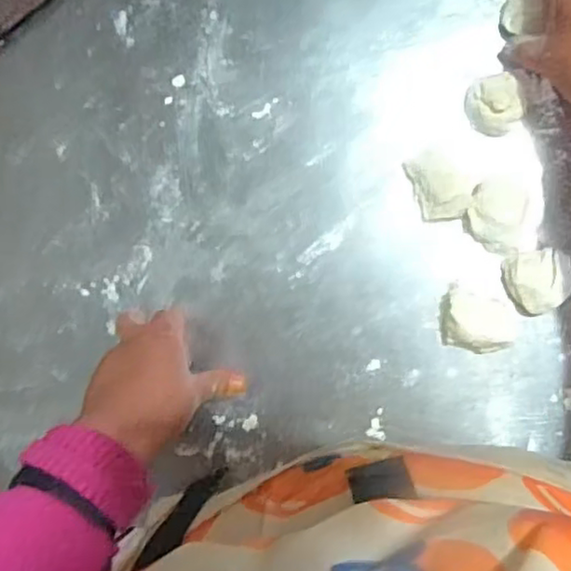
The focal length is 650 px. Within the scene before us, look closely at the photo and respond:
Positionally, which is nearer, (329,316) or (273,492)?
(273,492)

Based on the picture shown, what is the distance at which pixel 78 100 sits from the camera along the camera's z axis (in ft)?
1.842

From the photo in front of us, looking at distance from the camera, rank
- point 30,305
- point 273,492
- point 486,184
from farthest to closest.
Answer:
point 30,305, point 486,184, point 273,492

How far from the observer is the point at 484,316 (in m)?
0.489

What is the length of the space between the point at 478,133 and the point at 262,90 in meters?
0.176

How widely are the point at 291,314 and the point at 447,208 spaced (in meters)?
0.154

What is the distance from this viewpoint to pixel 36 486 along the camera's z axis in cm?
40.7

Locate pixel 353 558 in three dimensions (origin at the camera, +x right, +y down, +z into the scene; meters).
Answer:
(0.027, 0.102, 0.241)

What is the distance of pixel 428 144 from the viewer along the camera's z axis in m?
0.497

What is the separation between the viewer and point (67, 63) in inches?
22.09

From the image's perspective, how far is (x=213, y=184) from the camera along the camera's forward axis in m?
0.545

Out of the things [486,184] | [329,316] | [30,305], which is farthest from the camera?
[30,305]

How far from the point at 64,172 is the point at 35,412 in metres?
0.207

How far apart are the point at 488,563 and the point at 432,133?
0.356m

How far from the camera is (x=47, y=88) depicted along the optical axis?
0.566m

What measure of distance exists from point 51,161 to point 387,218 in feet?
0.919

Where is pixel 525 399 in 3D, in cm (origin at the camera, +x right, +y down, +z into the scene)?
(20.0, 9.4, 51.2)

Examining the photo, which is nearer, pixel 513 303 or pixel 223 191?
pixel 513 303

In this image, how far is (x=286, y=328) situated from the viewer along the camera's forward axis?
0.542 meters

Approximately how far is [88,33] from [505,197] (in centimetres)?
35.9

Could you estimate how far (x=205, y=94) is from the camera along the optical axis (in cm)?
53.8

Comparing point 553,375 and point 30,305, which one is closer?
point 553,375

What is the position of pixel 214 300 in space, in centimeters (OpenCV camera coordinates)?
(-5.5, 1.2, 55.3)
